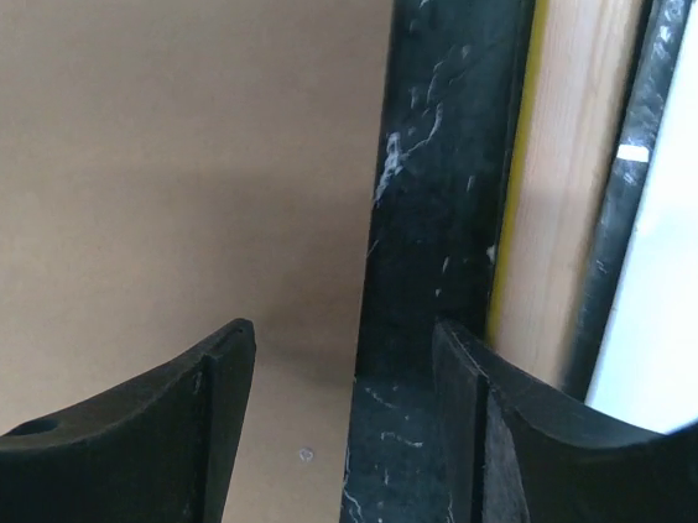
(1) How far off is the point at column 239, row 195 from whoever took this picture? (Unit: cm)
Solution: 14.6 cm, roughly.
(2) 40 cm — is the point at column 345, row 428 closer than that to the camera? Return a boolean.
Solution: true
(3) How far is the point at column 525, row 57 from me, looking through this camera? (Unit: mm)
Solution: About 121 mm.
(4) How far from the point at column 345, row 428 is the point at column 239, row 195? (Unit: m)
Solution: Approximately 0.078 m.
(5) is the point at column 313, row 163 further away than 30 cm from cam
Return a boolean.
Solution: false
